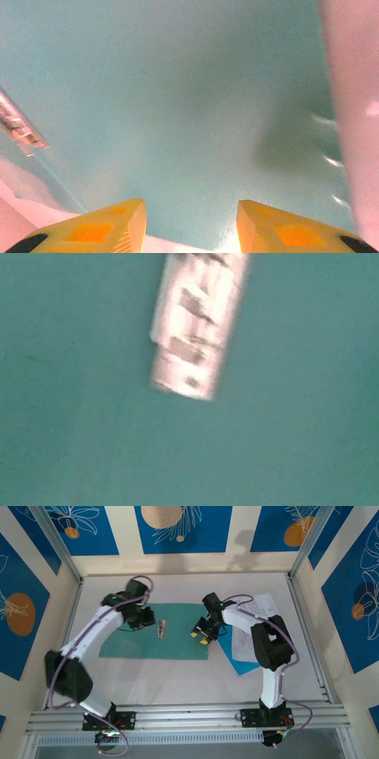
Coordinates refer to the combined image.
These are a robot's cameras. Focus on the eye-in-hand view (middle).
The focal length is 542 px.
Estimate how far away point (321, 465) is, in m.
0.288
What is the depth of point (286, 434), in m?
0.278
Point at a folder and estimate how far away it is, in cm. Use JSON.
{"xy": [364, 359], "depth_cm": 28.6}
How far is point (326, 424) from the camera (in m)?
0.284
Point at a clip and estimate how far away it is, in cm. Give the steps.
Pixel: (209, 282)
Edges: (162, 276), (241, 293)
Size in pixels = sqrt((241 - 162)^2 + (293 - 276)^2) = 81 px
Actual size ≈ 3.9 cm
Distance from the camera = focal length * actual size / size in pixels = 542 * 3.9 / 81 = 26.1 cm
